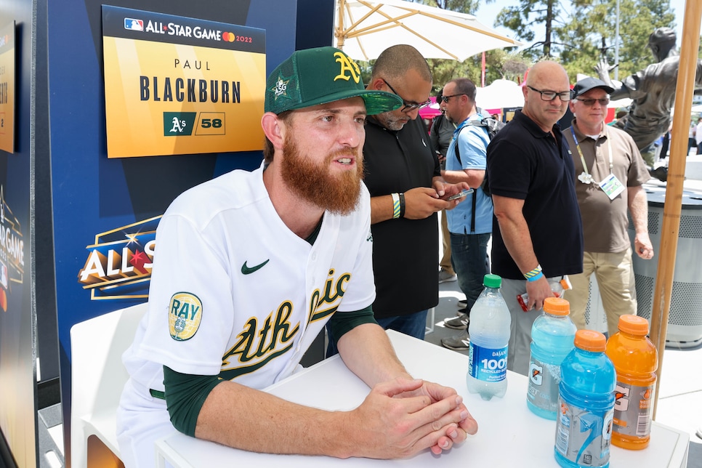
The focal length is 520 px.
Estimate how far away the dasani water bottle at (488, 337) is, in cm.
148.6
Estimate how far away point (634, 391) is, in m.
1.185
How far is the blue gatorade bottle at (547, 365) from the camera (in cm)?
135.9
